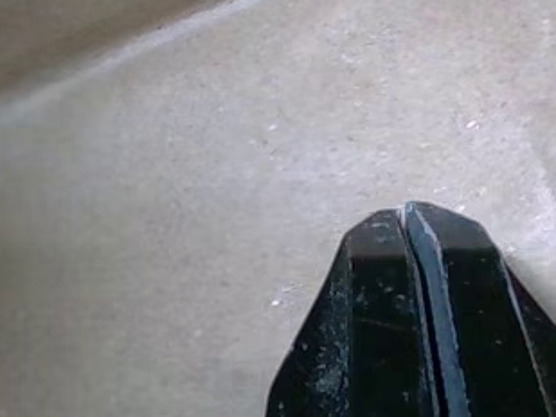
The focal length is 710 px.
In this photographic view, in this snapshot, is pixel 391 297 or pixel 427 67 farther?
pixel 427 67

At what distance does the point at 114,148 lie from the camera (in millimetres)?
141

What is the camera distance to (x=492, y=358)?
0.212ft

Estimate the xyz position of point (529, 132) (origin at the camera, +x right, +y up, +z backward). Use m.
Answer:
(0.039, 0.012, -0.105)

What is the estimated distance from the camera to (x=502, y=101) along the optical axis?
0.110 m

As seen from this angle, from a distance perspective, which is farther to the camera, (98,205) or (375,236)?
(98,205)

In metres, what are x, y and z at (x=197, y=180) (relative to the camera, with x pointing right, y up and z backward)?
(-0.014, 0.005, -0.131)

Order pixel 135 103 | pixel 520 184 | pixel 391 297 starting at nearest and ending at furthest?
pixel 391 297
pixel 520 184
pixel 135 103

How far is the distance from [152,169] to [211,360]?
0.127 feet

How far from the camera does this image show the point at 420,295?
0.073 m

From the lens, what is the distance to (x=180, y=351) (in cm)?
11.9

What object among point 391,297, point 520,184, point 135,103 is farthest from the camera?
point 135,103

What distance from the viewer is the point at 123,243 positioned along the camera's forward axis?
0.430ft

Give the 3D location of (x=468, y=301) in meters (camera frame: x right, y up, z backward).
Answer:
(0.019, -0.009, -0.071)

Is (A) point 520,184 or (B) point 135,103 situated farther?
(B) point 135,103

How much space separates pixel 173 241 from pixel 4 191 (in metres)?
0.033

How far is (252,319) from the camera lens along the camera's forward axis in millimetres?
117

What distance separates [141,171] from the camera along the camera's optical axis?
0.137 meters

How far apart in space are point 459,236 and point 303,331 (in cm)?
2.3

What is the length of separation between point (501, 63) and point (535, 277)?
0.116 ft

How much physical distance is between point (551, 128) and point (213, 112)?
0.062m

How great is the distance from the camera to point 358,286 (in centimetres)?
7.2

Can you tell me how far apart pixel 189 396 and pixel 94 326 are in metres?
0.023
